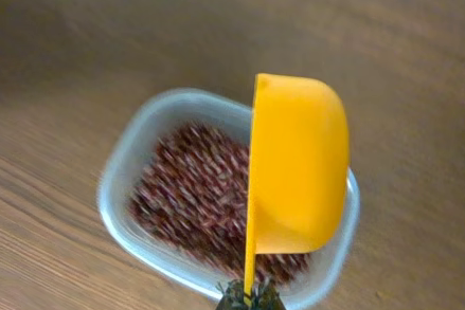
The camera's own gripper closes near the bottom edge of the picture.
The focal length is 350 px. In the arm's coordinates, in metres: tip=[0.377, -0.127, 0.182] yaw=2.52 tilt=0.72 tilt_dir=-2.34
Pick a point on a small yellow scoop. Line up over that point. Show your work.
Small yellow scoop: at (299, 126)
Where the gripper would land: (225, 282)
Error right in the picture ≈ 0.011 m
Error up in the picture ≈ 0.048 m
Picture right, in the arm's axes = (cos(yaw), sin(yaw)) = (cos(2.52), sin(2.52)) = (-0.813, 0.582)
Picture up, in the arm's axes = (-sin(yaw), cos(yaw)) = (-0.582, -0.813)
Move = error right × picture right + error up × picture up = 0.011 × (-0.813, 0.582) + 0.048 × (-0.582, -0.813) = (-0.037, -0.033) m
Target = tip + move = (0.377, -0.127) + (-0.037, -0.033) = (0.340, -0.160) m
Length of the move = √((-0.037)² + (-0.033)²) = 0.050 m
Lined up before moving (within 0.02 m)? 0.050 ≥ 0.02, so no
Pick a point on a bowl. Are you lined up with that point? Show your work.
Bowl: at (181, 106)
Where the gripper would land: (225, 282)
Error right in the picture ≈ -0.037 m
Error up in the picture ≈ 0.116 m
Picture right, in the arm's axes = (cos(yaw), sin(yaw)) = (cos(2.52), sin(2.52)) = (-0.813, 0.582)
Picture up, in the arm's axes = (-sin(yaw), cos(yaw)) = (-0.582, -0.813)
Move = error right × picture right + error up × picture up = -0.037 × (-0.813, 0.582) + 0.116 × (-0.582, -0.813) = (-0.037, -0.116) m
Target = tip + move = (0.377, -0.127) + (-0.037, -0.116) = (0.340, -0.243) m
Length of the move = √((-0.037)² + (-0.116)²) = 0.122 m
Lined up (within 0.02 m)? 0.122 ≥ 0.02, so no
